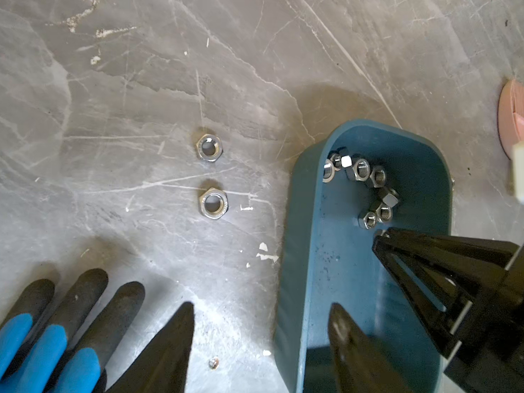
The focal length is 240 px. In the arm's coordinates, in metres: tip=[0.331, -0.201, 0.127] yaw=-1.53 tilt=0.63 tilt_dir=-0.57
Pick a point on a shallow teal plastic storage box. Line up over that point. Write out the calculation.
Shallow teal plastic storage box: at (332, 270)
Where the gripper would land: (203, 248)
Gap right in the image ≈ 0.138 m
Gap up in the image ≈ -0.034 m
Image right, in the arm's axes = (cos(yaw), sin(yaw)) = (cos(-1.53), sin(-1.53)) = (0.041, -0.999)
Image up, in the arm's axes = (-sin(yaw), cos(yaw)) = (0.999, 0.041)
Move = gap right × image right + gap up × image up = 0.138 × (0.041, -0.999) + (-0.034) × (0.999, 0.041) = (-0.028, -0.139) m
New position = tip + move = (0.331, -0.201) + (-0.028, -0.139) = (0.303, -0.340) m
Length of the move = √((-0.028)² + (-0.139)²) = 0.142 m
Lined up already (within 0.02 m)? 0.142 ≥ 0.02, so no
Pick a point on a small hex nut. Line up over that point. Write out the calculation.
Small hex nut: at (379, 208)
Where the gripper would land: (203, 248)
Gap right in the image ≈ 0.197 m
Gap up in the image ≈ 0.028 m
Image right, in the arm's axes = (cos(yaw), sin(yaw)) = (cos(-1.53), sin(-1.53)) = (0.041, -0.999)
Image up, in the arm's axes = (-sin(yaw), cos(yaw)) = (0.999, 0.041)
Move = gap right × image right + gap up × image up = 0.197 × (0.041, -0.999) + 0.028 × (0.999, 0.041) = (0.036, -0.196) m
New position = tip + move = (0.331, -0.201) + (0.036, -0.196) = (0.367, -0.397) m
Length of the move = √(0.036² + (-0.196)²) = 0.199 m
Lined up already (within 0.02 m)? 0.199 ≥ 0.02, so no
